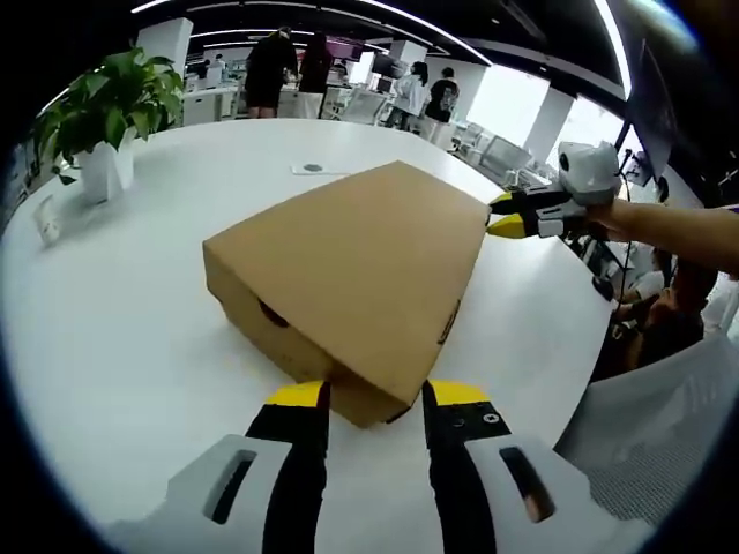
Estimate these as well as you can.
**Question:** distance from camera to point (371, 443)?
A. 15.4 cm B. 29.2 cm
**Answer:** A. 15.4 cm

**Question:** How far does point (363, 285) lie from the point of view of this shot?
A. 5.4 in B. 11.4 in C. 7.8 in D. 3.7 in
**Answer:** A. 5.4 in

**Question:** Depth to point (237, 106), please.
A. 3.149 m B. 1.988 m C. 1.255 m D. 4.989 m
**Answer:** B. 1.988 m

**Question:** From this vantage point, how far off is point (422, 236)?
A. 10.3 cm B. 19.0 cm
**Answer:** B. 19.0 cm

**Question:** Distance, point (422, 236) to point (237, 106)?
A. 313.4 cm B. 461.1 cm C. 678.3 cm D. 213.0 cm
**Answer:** A. 313.4 cm

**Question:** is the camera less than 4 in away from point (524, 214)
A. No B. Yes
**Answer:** A. No

